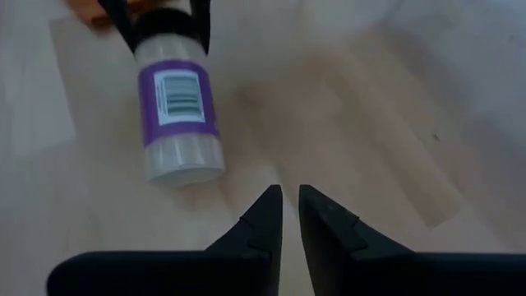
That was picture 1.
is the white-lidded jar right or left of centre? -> Left
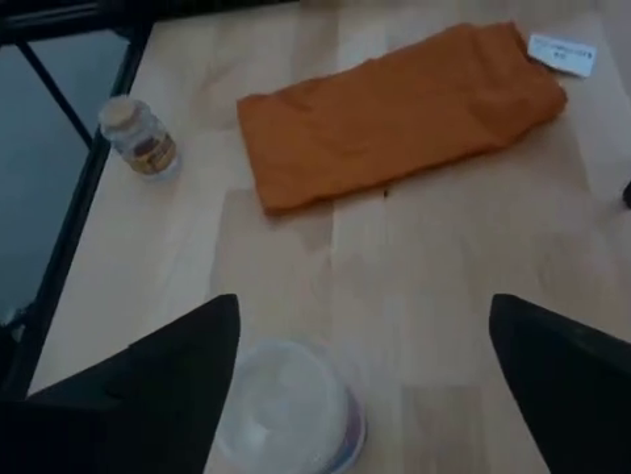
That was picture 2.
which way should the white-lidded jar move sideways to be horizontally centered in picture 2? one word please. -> Right
